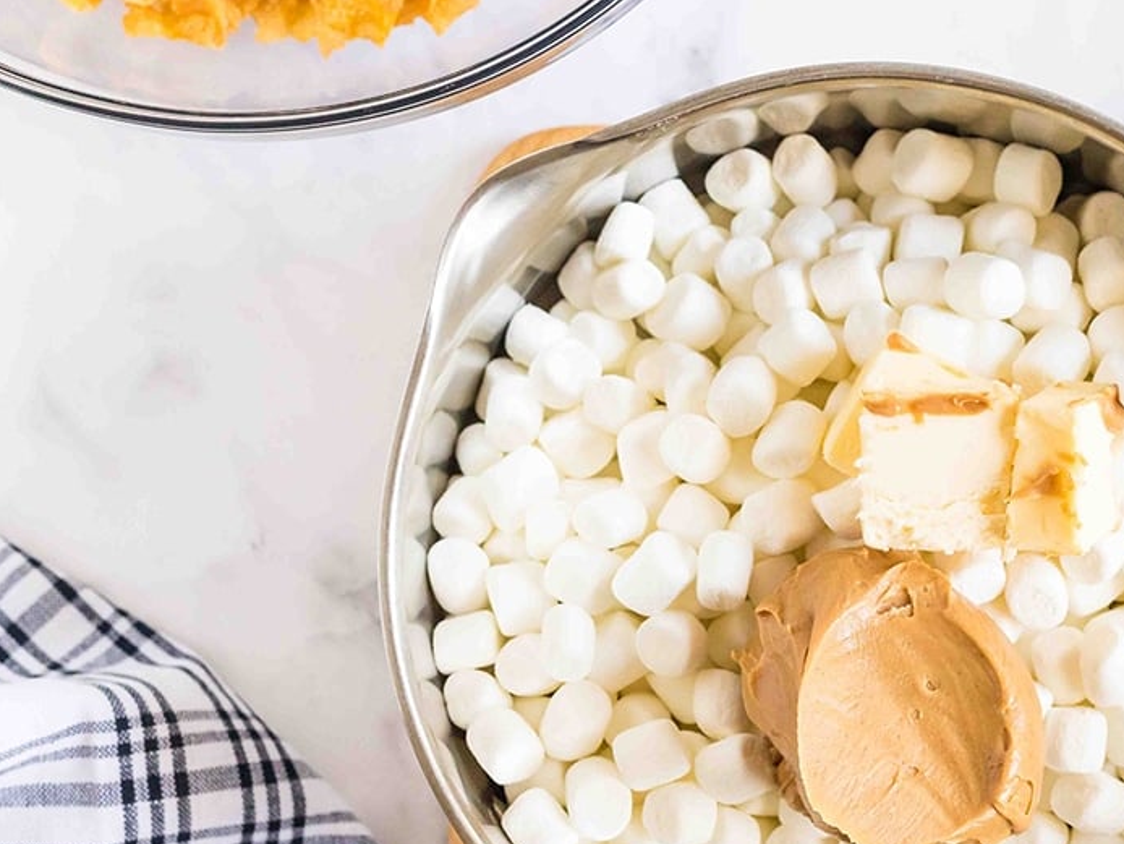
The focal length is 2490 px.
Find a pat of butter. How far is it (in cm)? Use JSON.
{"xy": [928, 452], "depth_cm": 46.1}
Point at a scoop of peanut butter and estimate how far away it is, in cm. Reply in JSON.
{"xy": [896, 708], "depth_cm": 46.7}
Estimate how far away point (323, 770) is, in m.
0.546
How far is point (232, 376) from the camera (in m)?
0.544
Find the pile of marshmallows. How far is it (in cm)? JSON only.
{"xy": [737, 494], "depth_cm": 50.1}
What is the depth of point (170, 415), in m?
0.547
